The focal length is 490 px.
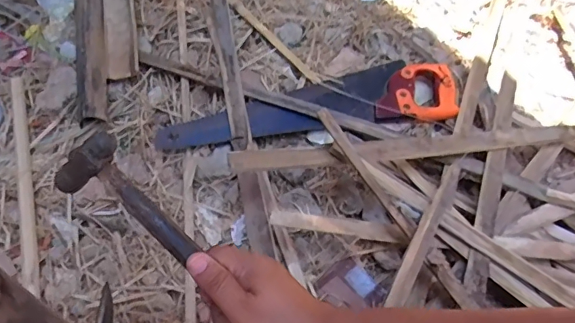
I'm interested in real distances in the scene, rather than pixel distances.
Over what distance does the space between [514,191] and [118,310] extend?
0.588 m

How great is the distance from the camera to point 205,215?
2.386 ft

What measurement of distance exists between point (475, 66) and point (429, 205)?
341 millimetres

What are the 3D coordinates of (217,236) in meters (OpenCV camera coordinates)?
(-0.102, 0.109, 0.706)

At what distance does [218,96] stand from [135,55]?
15.9 cm

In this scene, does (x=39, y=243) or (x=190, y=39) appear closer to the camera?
(x=39, y=243)

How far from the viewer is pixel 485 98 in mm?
855

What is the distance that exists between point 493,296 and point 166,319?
0.454 meters

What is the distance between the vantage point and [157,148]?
76.8 cm

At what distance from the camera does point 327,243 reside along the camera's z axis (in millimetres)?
724

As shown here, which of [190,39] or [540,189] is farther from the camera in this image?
[190,39]

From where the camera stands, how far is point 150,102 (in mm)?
819

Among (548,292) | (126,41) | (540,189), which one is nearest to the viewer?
(548,292)

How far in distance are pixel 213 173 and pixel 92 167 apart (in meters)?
0.395

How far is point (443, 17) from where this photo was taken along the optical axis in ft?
3.186

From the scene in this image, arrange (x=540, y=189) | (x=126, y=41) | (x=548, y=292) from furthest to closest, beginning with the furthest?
(x=126, y=41) → (x=540, y=189) → (x=548, y=292)

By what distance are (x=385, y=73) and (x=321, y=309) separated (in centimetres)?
57.1

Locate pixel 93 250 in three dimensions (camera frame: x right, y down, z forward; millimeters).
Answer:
(-271, 124, 678)

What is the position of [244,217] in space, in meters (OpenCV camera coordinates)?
(-0.063, 0.082, 0.712)

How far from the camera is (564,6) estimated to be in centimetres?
96.8

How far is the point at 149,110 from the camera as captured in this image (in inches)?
31.93

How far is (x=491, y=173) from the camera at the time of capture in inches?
28.46

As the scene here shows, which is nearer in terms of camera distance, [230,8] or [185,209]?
[185,209]
